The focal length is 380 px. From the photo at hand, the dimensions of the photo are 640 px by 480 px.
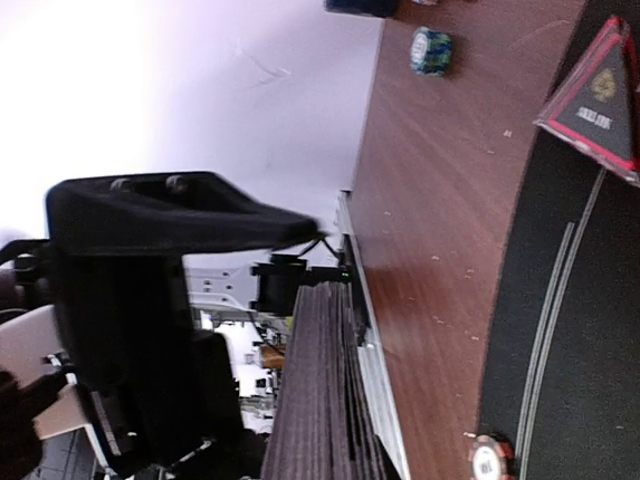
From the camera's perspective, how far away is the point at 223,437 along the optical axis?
152 mm

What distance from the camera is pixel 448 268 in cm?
27.4

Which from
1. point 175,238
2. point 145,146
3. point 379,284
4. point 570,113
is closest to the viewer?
point 175,238

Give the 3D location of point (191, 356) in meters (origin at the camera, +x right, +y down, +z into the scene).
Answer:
(-0.053, 0.048, 0.144)

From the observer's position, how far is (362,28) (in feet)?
1.704

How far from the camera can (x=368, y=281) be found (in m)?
0.500

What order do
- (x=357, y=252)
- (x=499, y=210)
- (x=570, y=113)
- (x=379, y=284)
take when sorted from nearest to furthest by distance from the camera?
(x=570, y=113), (x=499, y=210), (x=379, y=284), (x=357, y=252)

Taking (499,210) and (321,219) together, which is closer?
(499,210)

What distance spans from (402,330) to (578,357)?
235 mm

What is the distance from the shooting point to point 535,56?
0.168 meters

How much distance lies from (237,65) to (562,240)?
54.9 cm

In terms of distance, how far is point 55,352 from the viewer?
0.114m

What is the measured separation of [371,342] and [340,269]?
0.140 metres

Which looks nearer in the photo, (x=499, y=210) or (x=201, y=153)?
(x=499, y=210)

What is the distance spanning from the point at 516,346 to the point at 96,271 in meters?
0.197

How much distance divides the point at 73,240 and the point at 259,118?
1.857 feet

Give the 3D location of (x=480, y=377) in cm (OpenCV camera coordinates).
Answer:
(10.1, 8.7, 21.4)

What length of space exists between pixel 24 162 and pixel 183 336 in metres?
0.760

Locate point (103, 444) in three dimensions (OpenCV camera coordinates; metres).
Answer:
(-0.088, 0.082, 0.120)

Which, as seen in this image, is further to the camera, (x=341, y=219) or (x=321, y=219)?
(x=321, y=219)

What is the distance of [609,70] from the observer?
0.363ft

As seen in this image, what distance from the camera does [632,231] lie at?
0.358 feet

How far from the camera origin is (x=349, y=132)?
63.9 centimetres
